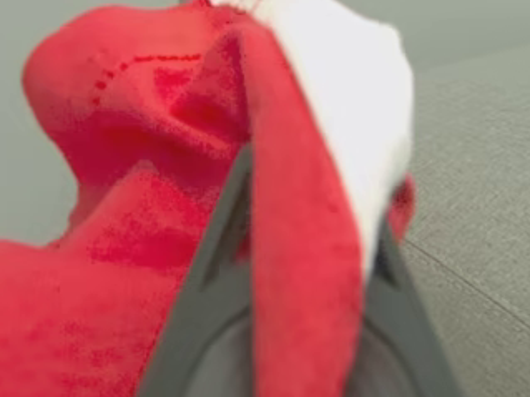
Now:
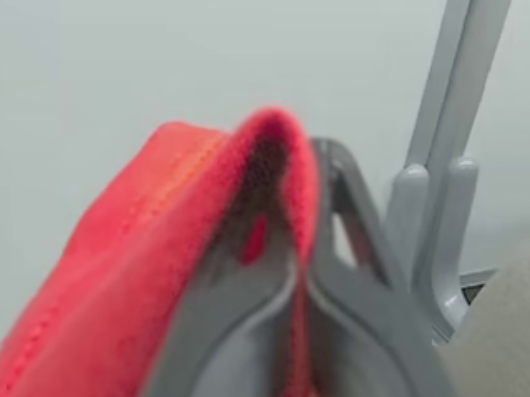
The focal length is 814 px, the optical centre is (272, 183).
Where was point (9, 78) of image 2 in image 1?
out of view
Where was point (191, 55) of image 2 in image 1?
out of view
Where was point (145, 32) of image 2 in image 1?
out of view
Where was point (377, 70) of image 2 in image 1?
out of view
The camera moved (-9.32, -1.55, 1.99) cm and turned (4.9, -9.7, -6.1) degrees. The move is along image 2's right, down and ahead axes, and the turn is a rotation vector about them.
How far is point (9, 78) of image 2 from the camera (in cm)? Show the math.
In image 1: out of view, so can't triangulate
Estimated depth ≈ 62.7 cm
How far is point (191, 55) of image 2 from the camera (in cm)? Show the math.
In image 1: out of view, so can't triangulate
Estimated depth ≈ 68.9 cm
